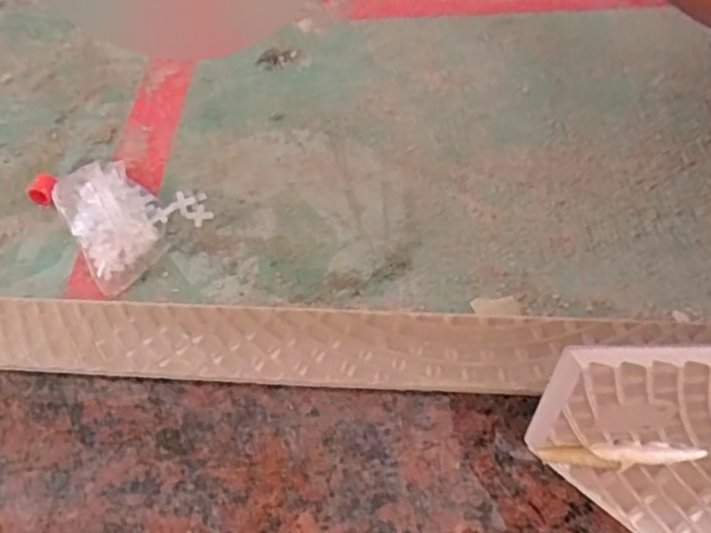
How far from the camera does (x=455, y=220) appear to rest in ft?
1.422

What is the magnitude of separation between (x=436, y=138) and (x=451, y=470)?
0.856 feet

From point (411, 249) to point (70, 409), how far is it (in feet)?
0.754

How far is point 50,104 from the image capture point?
53.8 centimetres

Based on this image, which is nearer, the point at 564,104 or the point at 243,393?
the point at 243,393

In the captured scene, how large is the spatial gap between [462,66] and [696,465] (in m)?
0.359

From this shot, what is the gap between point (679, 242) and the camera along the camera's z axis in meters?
0.413

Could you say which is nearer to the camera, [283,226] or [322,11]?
[283,226]

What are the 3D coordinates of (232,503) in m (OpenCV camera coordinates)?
(-0.062, 0.121, 0.313)

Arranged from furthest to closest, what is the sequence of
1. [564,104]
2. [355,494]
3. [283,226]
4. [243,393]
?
[564,104], [283,226], [243,393], [355,494]

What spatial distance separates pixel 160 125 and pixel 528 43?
320mm

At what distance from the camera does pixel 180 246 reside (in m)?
0.433

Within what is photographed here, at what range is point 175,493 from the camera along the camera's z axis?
1.043ft

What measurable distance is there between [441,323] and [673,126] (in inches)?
10.21

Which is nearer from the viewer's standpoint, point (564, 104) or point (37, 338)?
point (37, 338)

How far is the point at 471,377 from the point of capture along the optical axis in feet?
1.116

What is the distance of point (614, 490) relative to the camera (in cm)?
30.3

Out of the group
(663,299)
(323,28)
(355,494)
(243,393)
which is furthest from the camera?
(323,28)

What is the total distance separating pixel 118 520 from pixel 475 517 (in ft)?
0.588

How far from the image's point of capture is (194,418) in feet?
1.116

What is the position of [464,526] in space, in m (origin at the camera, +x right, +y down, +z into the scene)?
(0.053, 0.127, 0.303)

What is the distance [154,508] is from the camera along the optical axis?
31.4cm

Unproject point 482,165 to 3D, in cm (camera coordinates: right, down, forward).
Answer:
(9.3, -7.5, 46.3)
